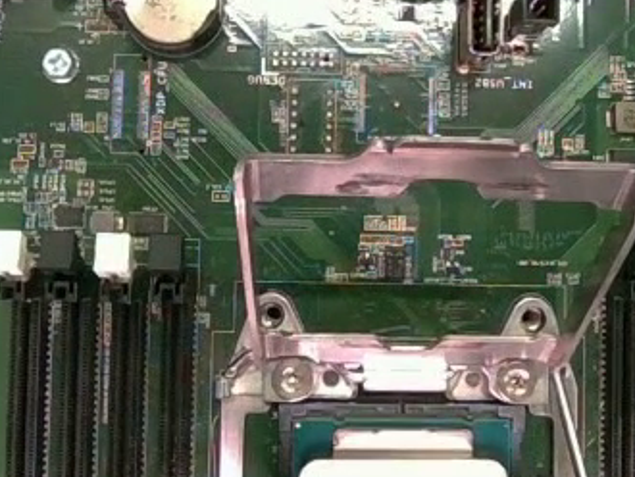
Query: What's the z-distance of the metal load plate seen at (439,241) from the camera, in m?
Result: 0.165 metres
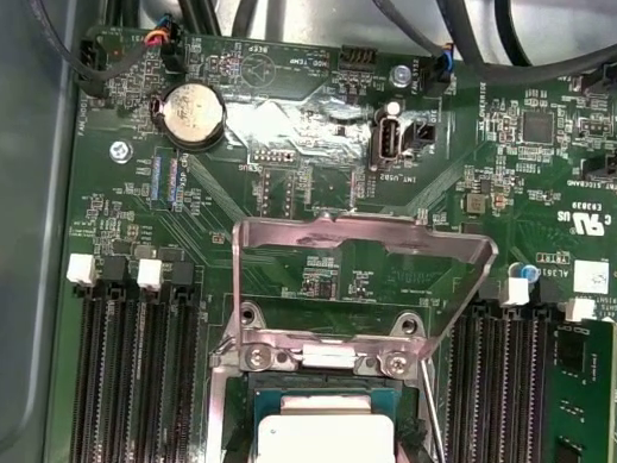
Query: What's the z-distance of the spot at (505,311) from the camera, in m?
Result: 0.157 metres
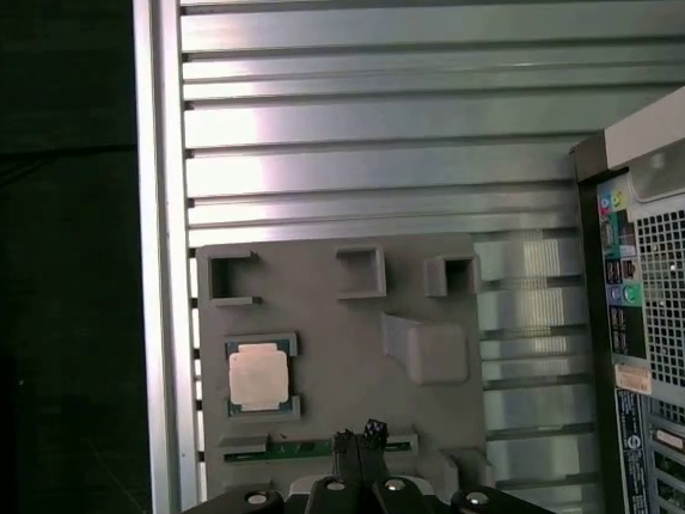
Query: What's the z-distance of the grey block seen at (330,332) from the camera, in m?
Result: 0.368 metres
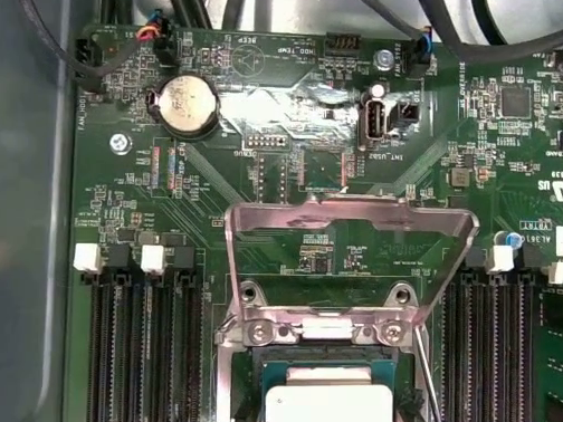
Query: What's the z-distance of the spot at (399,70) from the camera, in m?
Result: 0.168 metres
